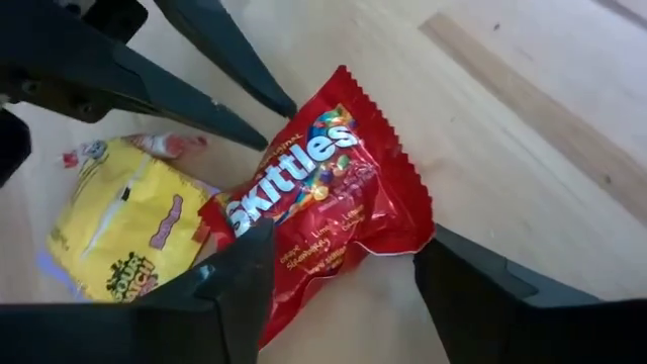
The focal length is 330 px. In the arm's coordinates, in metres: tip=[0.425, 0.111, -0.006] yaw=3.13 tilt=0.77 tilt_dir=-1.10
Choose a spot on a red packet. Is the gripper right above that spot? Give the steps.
Red packet: pixel (324, 197)
Going straight down, the gripper lands at: (352, 236)
Gap right in the picture ~ -0.004 m
Gap up in the picture ~ 0.011 m
Picture right, in the arm's axes = (cos(yaw), sin(yaw)) = (cos(3.13), sin(3.13)) = (-1.000, 0.012)
Picture up, in the arm's axes = (-sin(yaw), cos(yaw)) = (-0.012, -1.000)
Move = gap right * picture right + gap up * picture up = -0.004 * (-1.000, 0.012) + 0.011 * (-0.012, -1.000) = (0.004, -0.011) m
Goal = tip + move = (0.425, 0.111) + (0.004, -0.011) = (0.429, 0.100) m
Length of the move = sqrt(0.004**2 + (-0.011)**2) = 0.012 m
Lined up (within 0.02 m)? 0.012 < 0.02, so yes
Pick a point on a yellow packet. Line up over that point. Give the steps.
Yellow packet: pixel (127, 238)
Going straight down, the gripper lands at: (352, 236)
Gap right in the picture ~ -0.089 m
Gap up in the picture ~ 0.002 m
Picture right, in the arm's axes = (cos(yaw), sin(yaw)) = (cos(3.13), sin(3.13)) = (-1.000, 0.012)
Picture up, in the arm's axes = (-sin(yaw), cos(yaw)) = (-0.012, -1.000)
Move = gap right * picture right + gap up * picture up = -0.089 * (-1.000, 0.012) + 0.002 * (-0.012, -1.000) = (0.089, -0.003) m
Goal = tip + move = (0.425, 0.111) + (0.089, -0.003) = (0.514, 0.108) m
Length of the move = sqrt(0.089**2 + (-0.003)**2) = 0.089 m
Lined up to begin with (within 0.02 m)? 0.089 >= 0.02, so no
